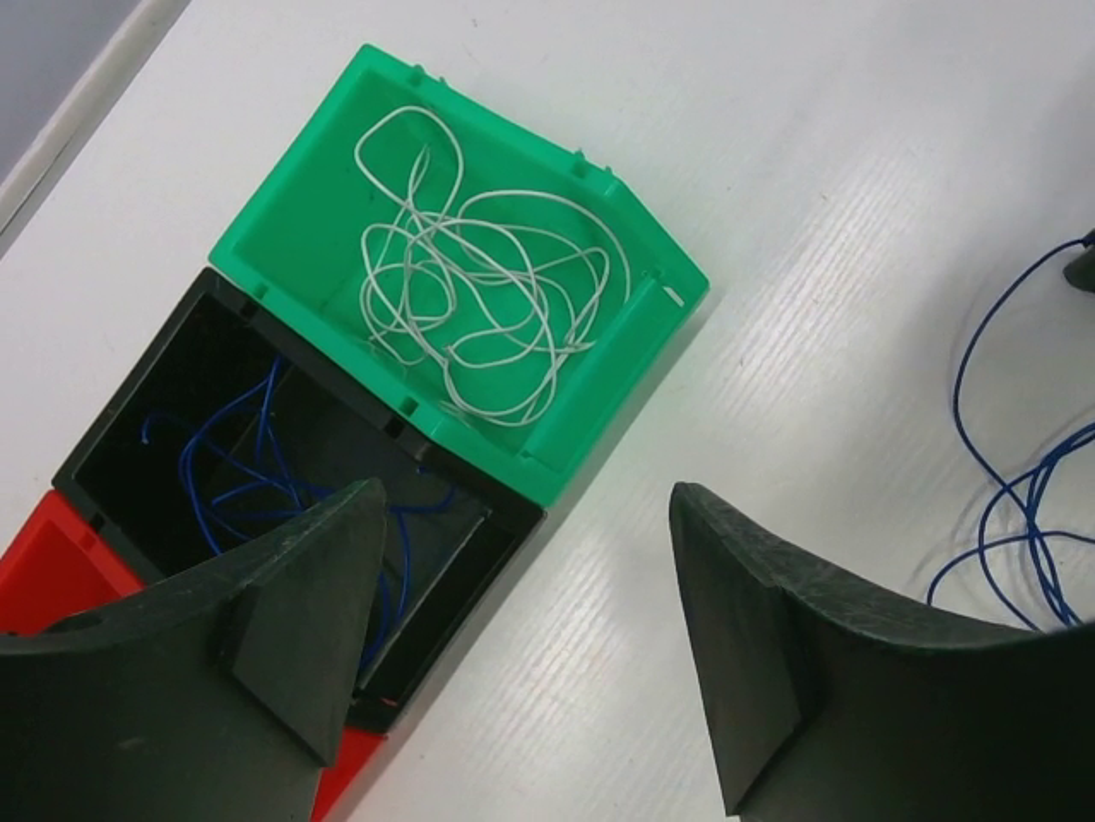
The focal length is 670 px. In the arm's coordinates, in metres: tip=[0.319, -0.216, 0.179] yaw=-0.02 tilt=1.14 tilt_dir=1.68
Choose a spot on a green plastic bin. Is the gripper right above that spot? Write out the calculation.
Green plastic bin: at (291, 249)
Where the gripper would land: (636, 536)
Error right in the picture ~ -0.146 m
Error up in the picture ~ 0.129 m
Picture right, in the arm's axes = (cos(yaw), sin(yaw)) = (cos(-0.02), sin(-0.02)) = (1.000, -0.020)
Picture up, in the arm's axes = (-sin(yaw), cos(yaw)) = (0.020, 1.000)
Move = error right * picture right + error up * picture up = -0.146 * (1.000, -0.020) + 0.129 * (0.020, 1.000) = (-0.143, 0.132) m
Goal = tip + move = (0.319, -0.216) + (-0.143, 0.132) = (0.176, -0.084) m
Distance to move = sqrt((-0.143)**2 + 0.132**2) = 0.195 m
Lined up (within 0.02 m)? 0.195 >= 0.02, so no
